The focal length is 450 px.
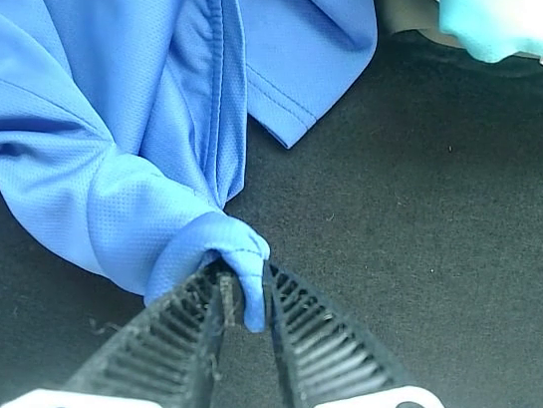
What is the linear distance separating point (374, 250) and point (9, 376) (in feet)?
0.608

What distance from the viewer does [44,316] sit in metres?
0.213

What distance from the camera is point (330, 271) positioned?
22.8 cm

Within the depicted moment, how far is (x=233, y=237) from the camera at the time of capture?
130mm

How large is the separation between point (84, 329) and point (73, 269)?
0.029 meters

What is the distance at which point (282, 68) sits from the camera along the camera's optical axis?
0.713ft

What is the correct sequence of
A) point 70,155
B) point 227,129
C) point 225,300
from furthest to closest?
point 227,129
point 70,155
point 225,300

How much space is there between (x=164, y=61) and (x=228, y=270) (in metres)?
0.105

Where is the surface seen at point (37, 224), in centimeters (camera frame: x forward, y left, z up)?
(15.7, 8.1, -0.7)

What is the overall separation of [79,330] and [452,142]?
208mm

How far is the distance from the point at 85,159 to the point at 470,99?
0.617 feet

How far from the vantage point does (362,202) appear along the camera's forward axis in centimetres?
22.9

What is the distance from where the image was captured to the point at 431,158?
23.2 centimetres

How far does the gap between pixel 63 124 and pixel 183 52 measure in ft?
0.224

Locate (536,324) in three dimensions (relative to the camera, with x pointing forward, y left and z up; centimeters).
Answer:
(24.3, -14.4, -6.5)

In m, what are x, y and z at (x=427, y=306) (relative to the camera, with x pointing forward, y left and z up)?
(0.235, -0.082, -0.054)

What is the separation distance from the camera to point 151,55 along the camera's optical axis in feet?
0.594

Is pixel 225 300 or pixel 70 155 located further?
pixel 70 155

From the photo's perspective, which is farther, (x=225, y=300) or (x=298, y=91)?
(x=298, y=91)

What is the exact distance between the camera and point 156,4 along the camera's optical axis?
0.183 meters

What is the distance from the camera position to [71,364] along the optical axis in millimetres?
215

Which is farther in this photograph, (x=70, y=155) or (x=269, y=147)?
(x=269, y=147)

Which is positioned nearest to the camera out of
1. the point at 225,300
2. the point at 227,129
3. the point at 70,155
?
the point at 225,300
